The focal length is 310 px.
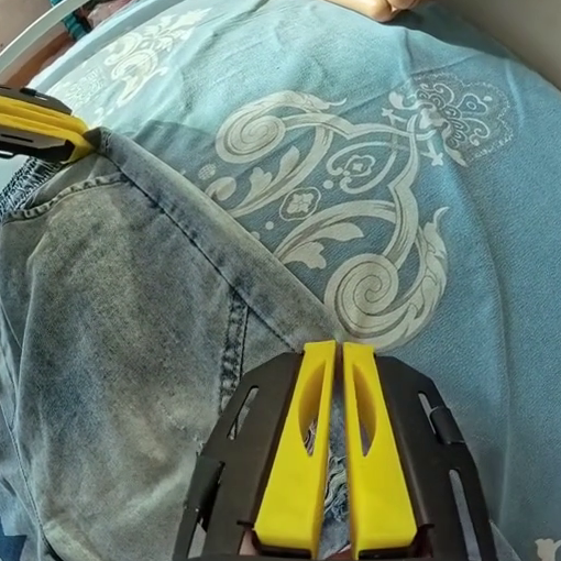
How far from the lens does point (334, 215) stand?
219 mm

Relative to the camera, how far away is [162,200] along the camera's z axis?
0.741 ft

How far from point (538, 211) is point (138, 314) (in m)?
0.310

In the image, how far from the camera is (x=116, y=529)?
17.7cm

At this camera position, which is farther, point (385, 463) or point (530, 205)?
point (530, 205)

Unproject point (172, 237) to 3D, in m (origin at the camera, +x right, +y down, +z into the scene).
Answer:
(-0.077, -0.033, 0.218)

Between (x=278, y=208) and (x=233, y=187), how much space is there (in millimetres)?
43

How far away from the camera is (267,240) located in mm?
223

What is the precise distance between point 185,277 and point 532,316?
244 mm

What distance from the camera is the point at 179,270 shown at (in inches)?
8.31

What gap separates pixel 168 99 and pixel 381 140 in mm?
221

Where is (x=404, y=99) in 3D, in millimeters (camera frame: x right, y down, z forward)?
(101, -168, 244)

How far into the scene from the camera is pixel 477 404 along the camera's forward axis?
6.26 inches

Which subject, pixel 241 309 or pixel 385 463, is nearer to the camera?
pixel 385 463

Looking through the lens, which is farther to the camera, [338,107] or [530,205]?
[338,107]

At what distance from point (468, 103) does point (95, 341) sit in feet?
1.192

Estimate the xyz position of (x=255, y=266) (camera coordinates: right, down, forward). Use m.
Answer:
(-0.016, -0.009, 0.199)

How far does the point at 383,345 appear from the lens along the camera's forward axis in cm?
18.4

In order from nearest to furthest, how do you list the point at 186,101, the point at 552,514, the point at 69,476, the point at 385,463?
the point at 385,463
the point at 552,514
the point at 69,476
the point at 186,101

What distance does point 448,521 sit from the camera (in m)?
0.045

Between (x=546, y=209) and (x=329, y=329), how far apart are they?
204mm

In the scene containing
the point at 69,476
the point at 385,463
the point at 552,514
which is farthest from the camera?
the point at 69,476

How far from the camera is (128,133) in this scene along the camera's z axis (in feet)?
0.966
